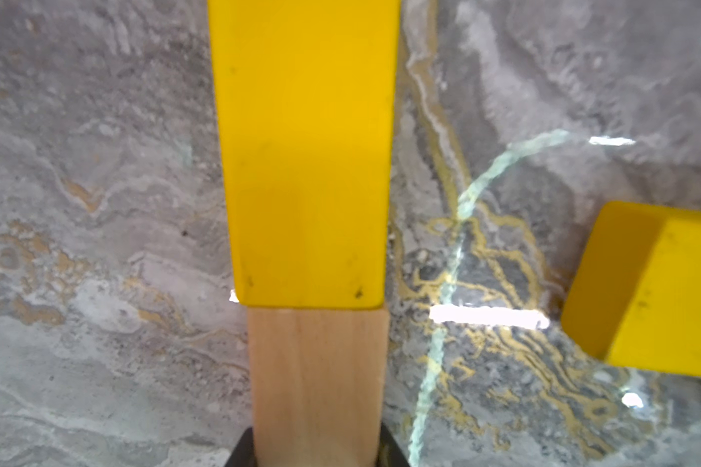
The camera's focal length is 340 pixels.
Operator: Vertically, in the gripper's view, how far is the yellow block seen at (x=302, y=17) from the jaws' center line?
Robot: I'd say 0.095 meters up.
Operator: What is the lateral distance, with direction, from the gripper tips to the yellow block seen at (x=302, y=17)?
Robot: 0.002 meters to the left, roughly.
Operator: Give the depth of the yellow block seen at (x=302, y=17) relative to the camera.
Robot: 0.051 meters from the camera.
